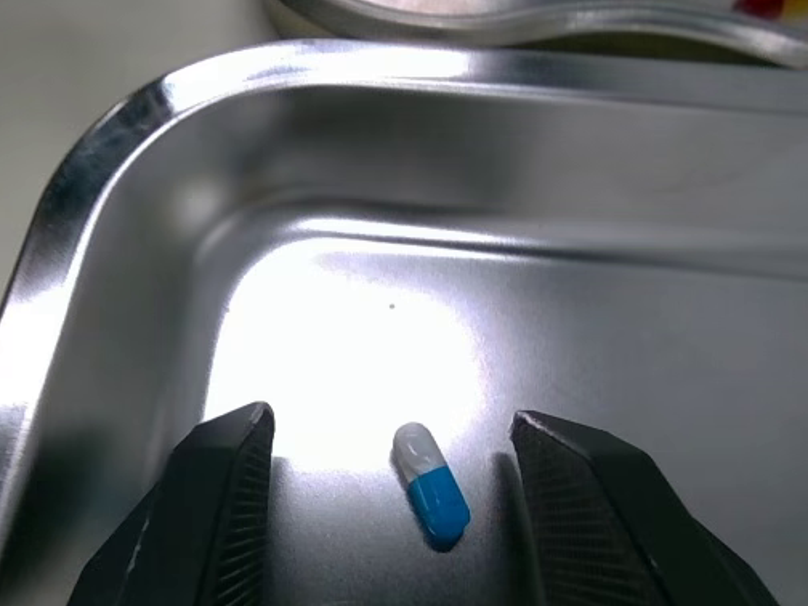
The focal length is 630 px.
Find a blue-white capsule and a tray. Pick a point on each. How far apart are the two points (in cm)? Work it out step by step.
Blue-white capsule: pixel (433, 491), depth: about 10.5 cm
Tray: pixel (366, 238), depth: about 12.7 cm
Gap in the image plane: about 4.8 cm
Depth gap = 12.7 - 10.5 = 2.2 cm
Total distance = sqrt(gap in the image plane^2 + depth gap^2) = sqrt(4.8^2 + 2.2^2) = 5.3 cm
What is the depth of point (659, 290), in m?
0.123
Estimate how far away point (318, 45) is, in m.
0.111
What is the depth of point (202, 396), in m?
0.114
